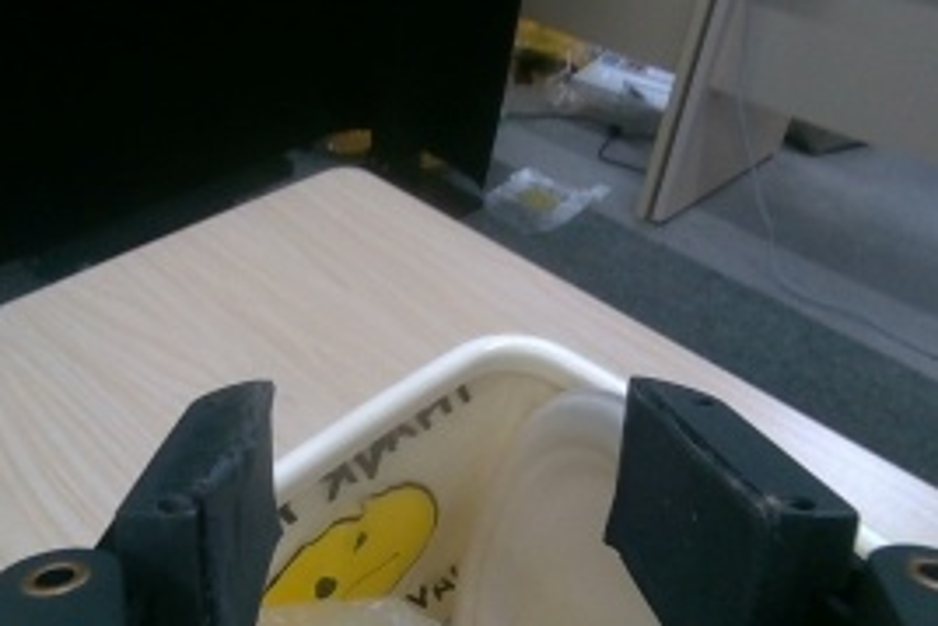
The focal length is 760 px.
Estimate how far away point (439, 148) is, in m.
1.572
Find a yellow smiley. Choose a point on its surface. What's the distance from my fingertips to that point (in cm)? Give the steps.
Where the fingertips would meet: pixel (437, 425), depth ≈ 11.2 cm
Yellow smiley: pixel (358, 557), depth ≈ 24.9 cm
Ahead = object depth − fingertip depth = 24.9 − 11.2 = 13.7 cm
Right of the fingertips ≈ -1.5 cm
Down from the fingertips ≈ 5.1 cm
Total distance = √(ahead² + right² + down²) = √(13.7² + (-1.5)² + 5.1²) = 14.7 cm
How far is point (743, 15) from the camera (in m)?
1.364
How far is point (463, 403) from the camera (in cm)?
24.5
